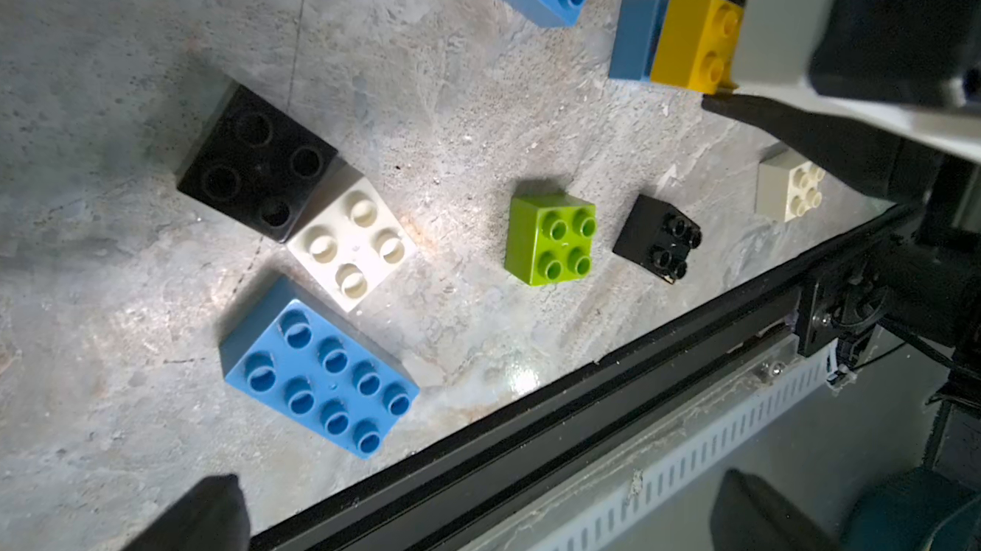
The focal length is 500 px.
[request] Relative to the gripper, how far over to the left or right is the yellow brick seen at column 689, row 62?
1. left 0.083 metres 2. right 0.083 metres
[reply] 2.
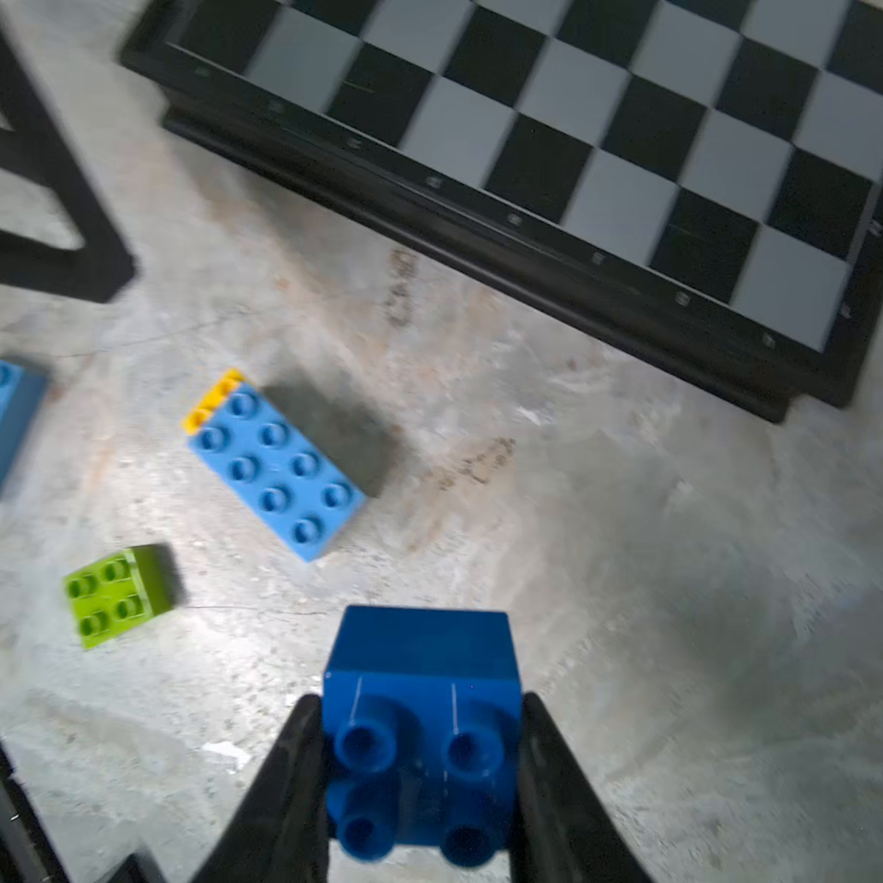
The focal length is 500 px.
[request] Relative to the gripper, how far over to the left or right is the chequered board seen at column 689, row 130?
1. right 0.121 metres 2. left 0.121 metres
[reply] 1.
